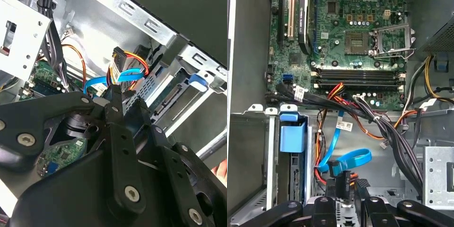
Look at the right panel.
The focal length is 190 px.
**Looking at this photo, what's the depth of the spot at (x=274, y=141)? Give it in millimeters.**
Looks like 192 mm.

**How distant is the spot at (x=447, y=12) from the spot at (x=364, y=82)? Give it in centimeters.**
Just about 14.4 cm.

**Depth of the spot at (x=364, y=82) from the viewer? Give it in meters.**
It's about 0.322 m away.

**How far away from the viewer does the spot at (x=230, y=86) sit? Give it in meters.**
It's about 0.179 m away.

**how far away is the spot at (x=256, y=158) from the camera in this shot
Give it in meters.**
0.299 m.

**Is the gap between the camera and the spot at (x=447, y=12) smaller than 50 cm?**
yes

